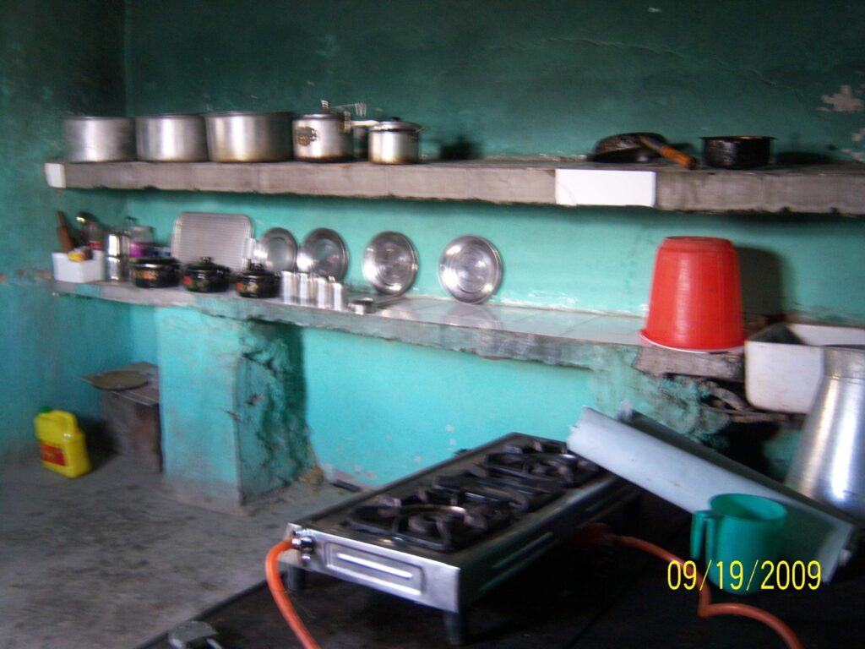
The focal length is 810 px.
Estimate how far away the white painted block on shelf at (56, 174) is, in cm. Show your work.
Opposite edges: (55, 162), (55, 188)
Actual span ≈ 14.0 cm
Span in pixels = 188 − 162 = 26 px
Distance = focal length × actual span / span in pixels = 810 × 14.0 / 26 = 436.2 cm
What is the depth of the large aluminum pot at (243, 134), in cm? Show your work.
Opposite edges: (206, 137), (292, 137)
Actual span ≈ 38.6 cm
Span in pixels = 292 − 206 = 86 px
Distance = focal length × actual span / span in pixels = 810 × 38.6 / 86 = 363.6 cm
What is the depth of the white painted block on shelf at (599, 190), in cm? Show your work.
Opposite edges: (554, 187), (656, 188)
Actual span ≈ 34.2 cm
Span in pixels = √((656 − 554)² + (188 − 187)²) = 102 px
Distance = focal length × actual span / span in pixels = 810 × 34.2 / 102 = 271.6 cm
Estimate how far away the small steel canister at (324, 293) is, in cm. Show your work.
Opposite edges: (325, 277), (323, 308)
Actual span ≈ 14.0 cm
Span in pixels = √((325 − 323)² + (308 − 277)²) = 31 px
Distance = focal length × actual span / span in pixels = 810 × 14.0 / 31 = 365.8 cm
